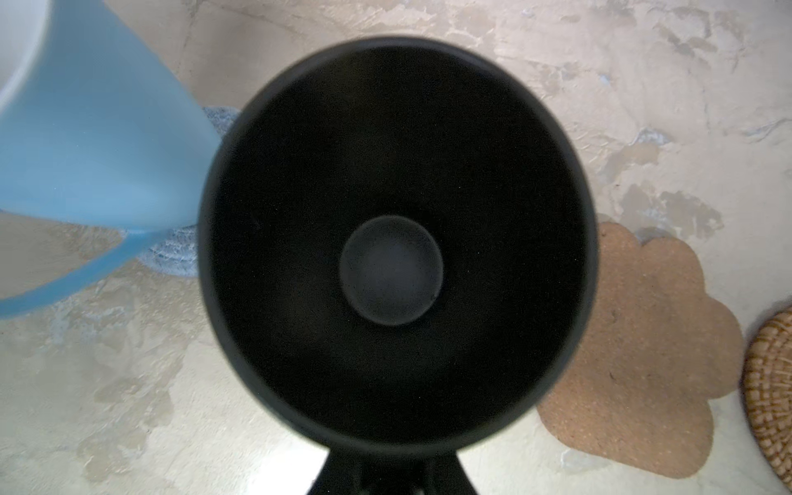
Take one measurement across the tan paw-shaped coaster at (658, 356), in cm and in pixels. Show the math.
Physical size ≈ 12.0 cm
Opposite edges: (616, 460), (688, 247)
Size in the image = sqrt((688 - 616)^2 + (460 - 247)^2) = 225 px
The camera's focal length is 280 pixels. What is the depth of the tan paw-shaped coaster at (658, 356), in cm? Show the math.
Distance = focal length * physical size / size in the image = 280 * 12.0 / 225 = 14.9 cm
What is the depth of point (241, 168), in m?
0.07
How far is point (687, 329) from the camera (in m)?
0.16
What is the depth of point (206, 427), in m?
0.16
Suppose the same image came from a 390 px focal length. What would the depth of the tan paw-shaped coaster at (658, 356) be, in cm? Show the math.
Distance = focal length * physical size / size in the image = 390 * 12.0 / 225 = 20.8 cm
